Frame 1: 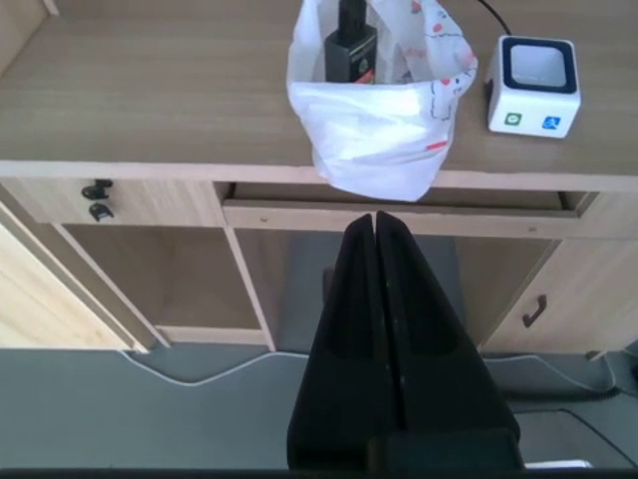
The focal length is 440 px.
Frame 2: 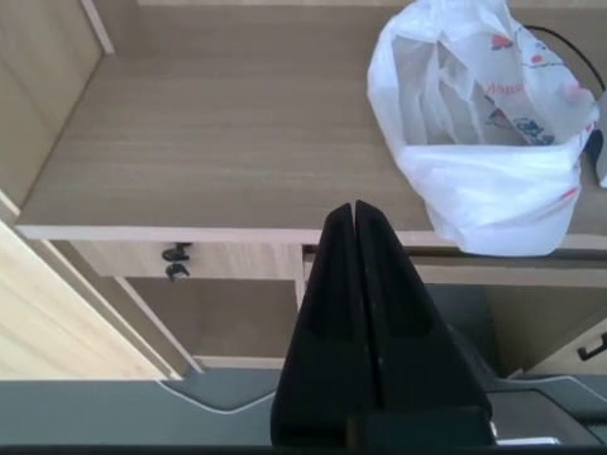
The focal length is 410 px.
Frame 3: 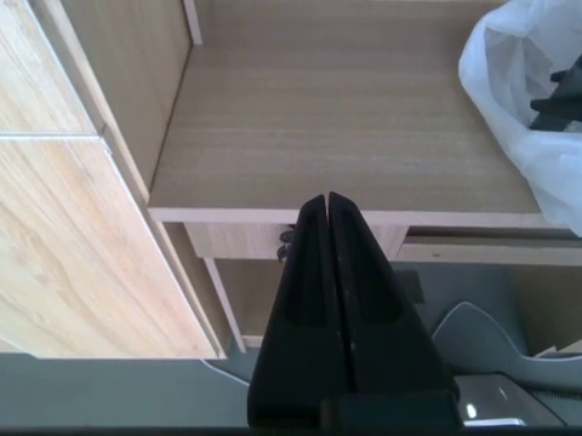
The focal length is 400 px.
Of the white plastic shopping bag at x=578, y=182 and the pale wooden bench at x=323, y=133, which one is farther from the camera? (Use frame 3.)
pale wooden bench
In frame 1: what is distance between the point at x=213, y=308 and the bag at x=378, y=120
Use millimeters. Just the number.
768
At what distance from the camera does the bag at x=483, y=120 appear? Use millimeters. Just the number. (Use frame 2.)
548
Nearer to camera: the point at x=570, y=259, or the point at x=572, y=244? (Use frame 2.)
point at x=572, y=244
